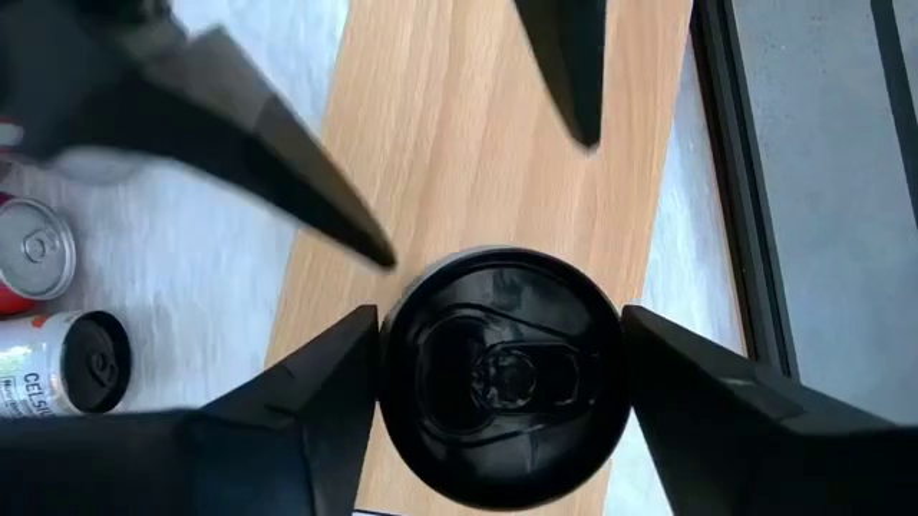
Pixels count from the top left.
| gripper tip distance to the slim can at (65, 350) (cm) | 22.8 |
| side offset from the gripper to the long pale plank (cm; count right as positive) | -1.2 |
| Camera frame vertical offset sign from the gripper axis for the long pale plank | up |
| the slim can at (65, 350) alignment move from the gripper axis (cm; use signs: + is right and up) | -19.8, -6.3 |
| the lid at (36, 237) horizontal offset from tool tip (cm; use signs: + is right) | -22.8 |
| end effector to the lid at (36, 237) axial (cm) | 13.2 |
